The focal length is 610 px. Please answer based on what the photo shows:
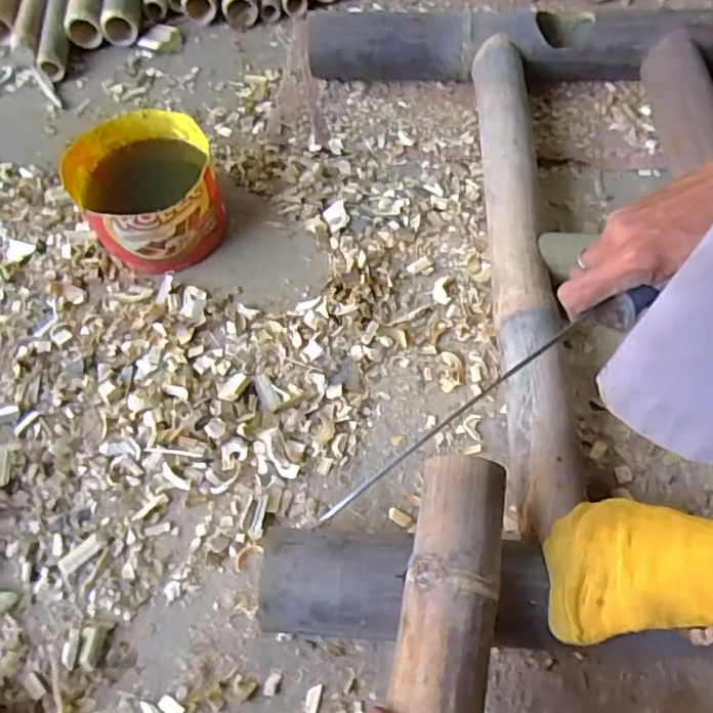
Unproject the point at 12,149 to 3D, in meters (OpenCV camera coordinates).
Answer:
(-0.430, -0.259, 0.759)

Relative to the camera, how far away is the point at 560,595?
0.42 m

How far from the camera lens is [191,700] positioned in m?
0.47

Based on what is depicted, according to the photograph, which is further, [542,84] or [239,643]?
[542,84]

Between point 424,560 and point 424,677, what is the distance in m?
0.07

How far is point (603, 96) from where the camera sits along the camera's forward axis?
0.73 meters

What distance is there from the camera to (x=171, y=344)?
2.009 feet

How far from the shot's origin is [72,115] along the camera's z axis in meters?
0.78

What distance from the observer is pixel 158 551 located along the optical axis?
1.708ft

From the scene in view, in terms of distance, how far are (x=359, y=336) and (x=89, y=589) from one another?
1.076 ft

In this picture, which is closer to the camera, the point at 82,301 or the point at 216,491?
the point at 216,491

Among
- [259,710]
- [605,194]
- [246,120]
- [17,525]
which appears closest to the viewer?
[259,710]

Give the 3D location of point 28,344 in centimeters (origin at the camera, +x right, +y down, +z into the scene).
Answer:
(-33.2, -1.2, 61.4)

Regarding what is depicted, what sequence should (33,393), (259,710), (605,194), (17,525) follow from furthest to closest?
(605,194) > (33,393) > (17,525) > (259,710)

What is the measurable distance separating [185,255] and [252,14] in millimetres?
404

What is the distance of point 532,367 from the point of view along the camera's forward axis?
20.56 inches

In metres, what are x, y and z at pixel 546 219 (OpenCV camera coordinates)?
(0.212, -0.153, 0.678)

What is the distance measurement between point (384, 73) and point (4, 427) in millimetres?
584

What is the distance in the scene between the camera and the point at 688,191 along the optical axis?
1.114 ft

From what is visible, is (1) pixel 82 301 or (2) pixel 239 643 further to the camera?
(1) pixel 82 301

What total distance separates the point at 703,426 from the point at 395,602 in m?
0.24

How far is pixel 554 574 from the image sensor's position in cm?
42.7

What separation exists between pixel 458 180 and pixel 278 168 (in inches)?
8.39
